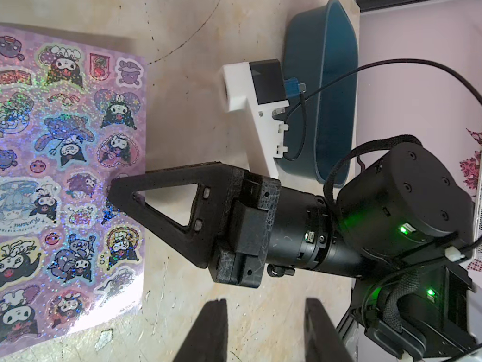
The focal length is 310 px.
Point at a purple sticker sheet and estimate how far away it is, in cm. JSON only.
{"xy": [59, 278], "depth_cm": 19.3}
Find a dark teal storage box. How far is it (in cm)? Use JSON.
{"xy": [319, 43], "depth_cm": 39.5}
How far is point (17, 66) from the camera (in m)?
0.171
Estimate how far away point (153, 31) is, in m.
0.250
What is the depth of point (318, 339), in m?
0.076
